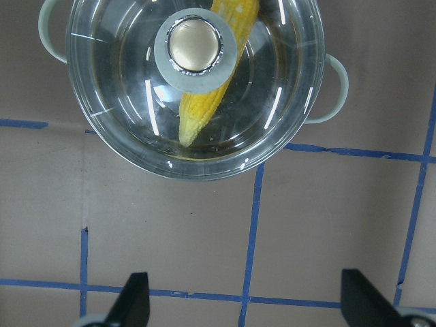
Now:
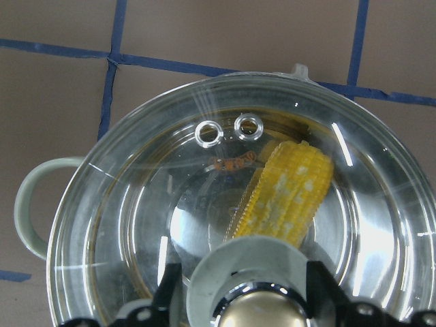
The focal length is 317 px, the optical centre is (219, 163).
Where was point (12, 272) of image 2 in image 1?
[33, 121]
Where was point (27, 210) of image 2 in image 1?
[46, 25]
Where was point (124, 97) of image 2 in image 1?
out of view
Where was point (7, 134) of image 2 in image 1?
[19, 11]
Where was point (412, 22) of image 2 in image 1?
out of view
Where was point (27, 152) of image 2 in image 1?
[35, 25]
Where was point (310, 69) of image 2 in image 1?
out of view
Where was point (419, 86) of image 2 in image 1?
out of view
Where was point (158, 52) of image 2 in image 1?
out of view
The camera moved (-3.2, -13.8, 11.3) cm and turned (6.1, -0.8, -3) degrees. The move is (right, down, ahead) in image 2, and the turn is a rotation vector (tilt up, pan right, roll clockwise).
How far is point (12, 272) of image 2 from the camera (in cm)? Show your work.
Same point in image 1: (33, 121)
Lens distortion: small
With the camera's turn undone = (33, 121) rotated by (-6.1, 0.8, 3) degrees = (42, 146)
Disparity in y = 146 - 272 = -126 px
Pixels from centre = 146 - 163 = -17 px
Depth = (focal length * move down - pixels from centre * move ahead) / disparity = (317 * (-13.8) - (-17) * 11.3) / (-126) = (-4374.6 - (-192.1)) / (-126) = -4182.5 / (-126) = 33.2 cm
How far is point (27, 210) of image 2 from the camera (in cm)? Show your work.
Same point in image 1: (46, 25)
Lens distortion: small
With the camera's turn undone = (46, 25) rotated by (-6.1, 0.8, 3) degrees = (65, 56)
Disparity in y = 56 - 210 = -154 px
Pixels from centre = 56 - 163 = -107 px
Depth = (focal length * move down - pixels from centre * move ahead) / disparity = (317 * (-13.8) - (-107) * 11.3) / (-154) = (-4374.6 - (-1209.1)) / (-154) = -3165.5 / (-154) = 20.6 cm
